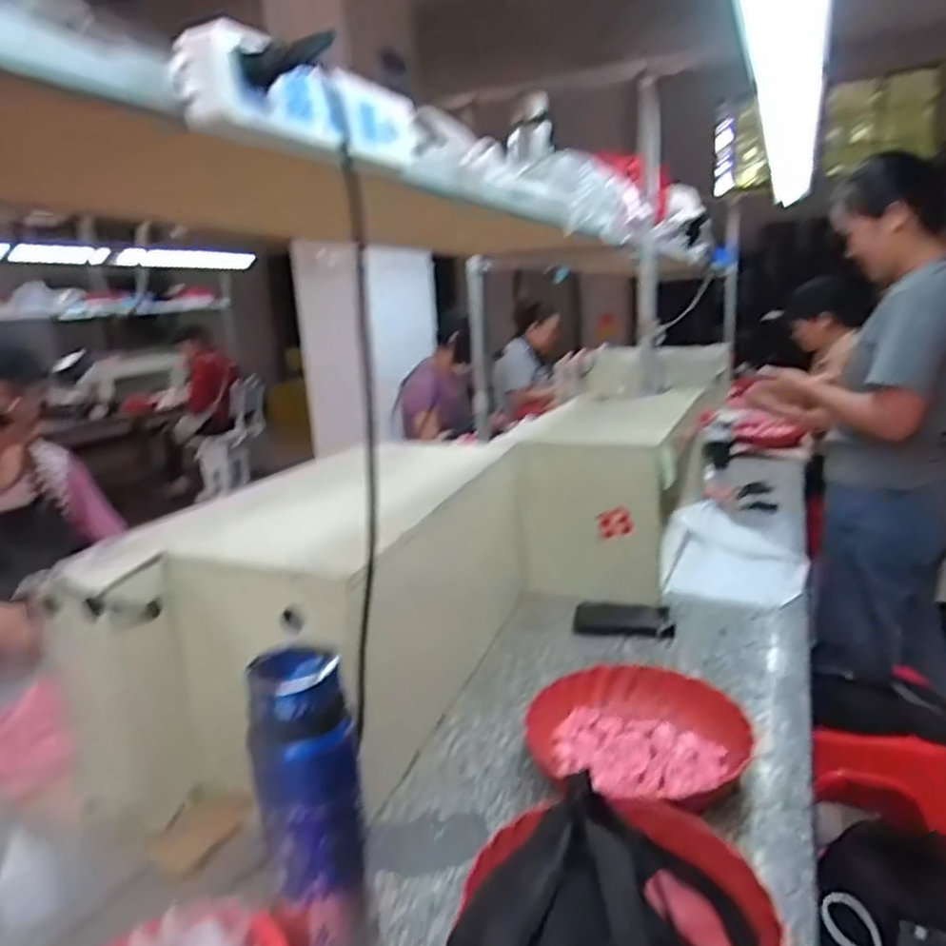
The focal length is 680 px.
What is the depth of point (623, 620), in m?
1.091
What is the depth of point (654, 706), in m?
0.768
